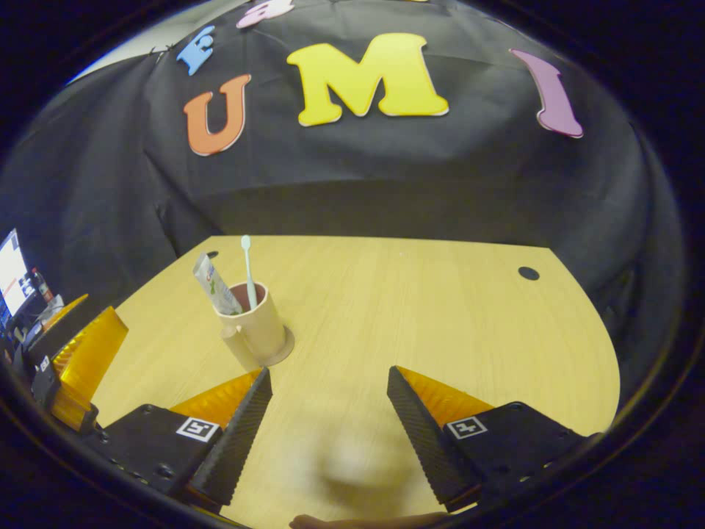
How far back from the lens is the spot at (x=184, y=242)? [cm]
approx. 77.8cm
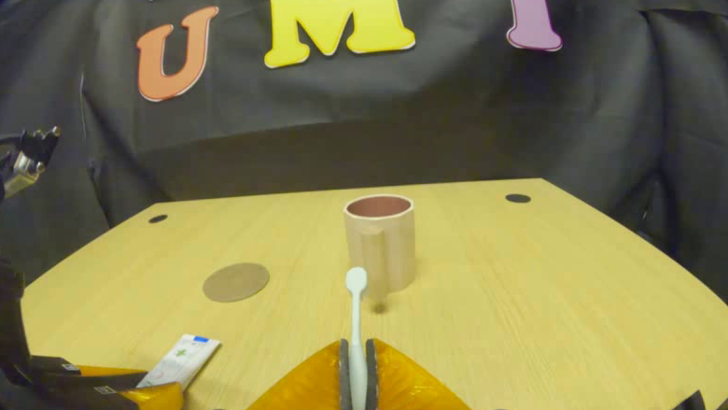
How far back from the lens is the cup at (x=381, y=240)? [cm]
approx. 25.9cm
